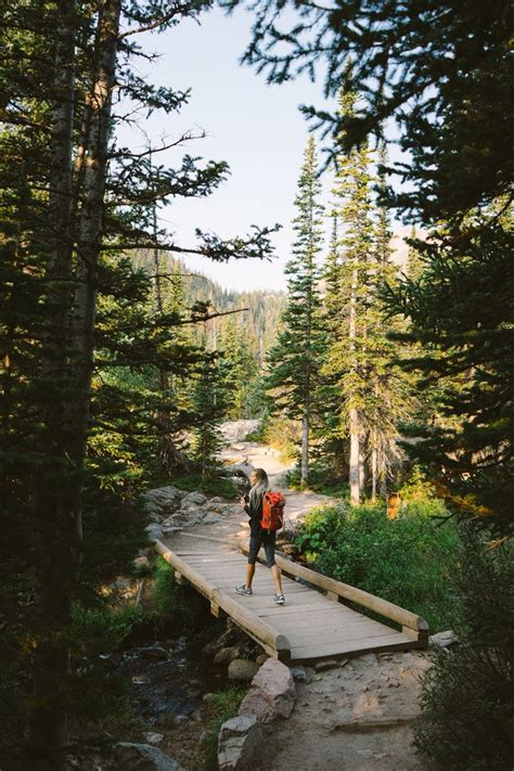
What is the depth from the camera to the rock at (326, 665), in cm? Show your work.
Edge pixels: (314, 668), (338, 662)
Actual size across the line of sight ≈ 36.6 cm
Size in the image = √((338 - 314)² + (668 - 662)²) = 25 px
Focal length ≈ 470 px
Depth = focal length × actual size / size in the image = 470 × 36.6 / 25 = 688.1 cm
